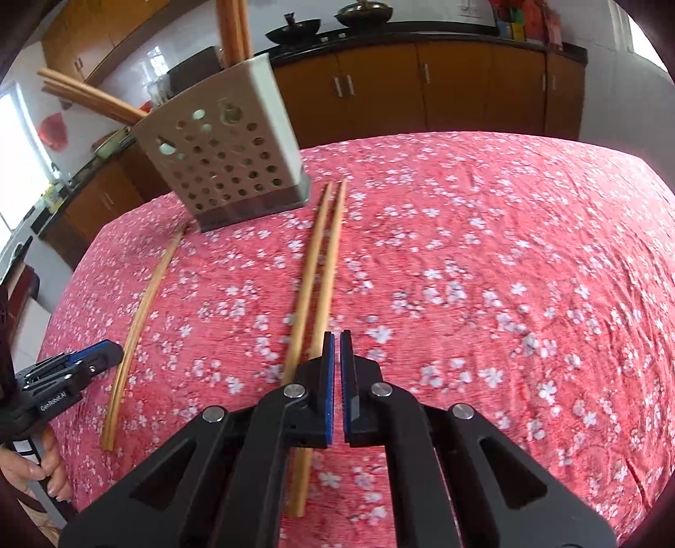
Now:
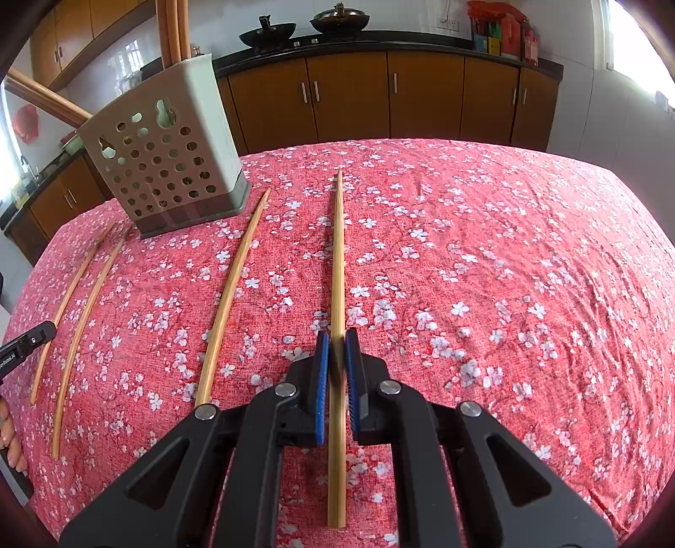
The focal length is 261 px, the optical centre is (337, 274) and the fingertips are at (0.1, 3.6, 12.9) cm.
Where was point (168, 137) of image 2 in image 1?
[233, 133]
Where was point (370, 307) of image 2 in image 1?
[443, 287]
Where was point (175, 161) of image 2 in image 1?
[240, 156]
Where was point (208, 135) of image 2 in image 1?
[274, 130]
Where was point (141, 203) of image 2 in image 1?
[203, 197]
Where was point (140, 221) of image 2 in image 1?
[201, 215]
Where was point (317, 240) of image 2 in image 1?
[387, 228]
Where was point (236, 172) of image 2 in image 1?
[299, 165]
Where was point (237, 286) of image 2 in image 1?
[315, 273]
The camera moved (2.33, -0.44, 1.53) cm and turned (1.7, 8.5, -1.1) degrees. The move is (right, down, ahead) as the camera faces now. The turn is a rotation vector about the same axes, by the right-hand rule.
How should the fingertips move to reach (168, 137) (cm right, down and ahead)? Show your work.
Match in image 1: (233, 133)
Lens distortion: too large to triangulate
Estimated depth ≈ 14.7 cm
Right of the camera ≈ -12.8 cm
Down from the camera ≈ -10.4 cm
From the fingertips = (right, down, depth) − fingertips = (-12.8, -10.4, 14.7) − (0.1, 3.6, 12.9) = (-12.9, -14.0, 1.8) cm
Between the fingers? no
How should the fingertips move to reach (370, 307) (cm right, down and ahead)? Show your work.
Match in image 1: (443, 287)
Lens distortion: too large to triangulate
Estimated depth ≈ 14.2 cm
Right of the camera = (x − centre x) × depth ÷ focal length = (370 − 337) × 14.2 ÷ 261 = 1.8 cm
Down from the camera = (y − centre y) × depth ÷ focal length = (307 − 274) × 14.2 ÷ 261 = 1.8 cm
From the fingertips = (right, down, depth) − fingertips = (1.8, 1.8, 14.2) − (0.1, 3.6, 12.9) = (1.7, -1.8, 1.3) cm
Between the fingers? no
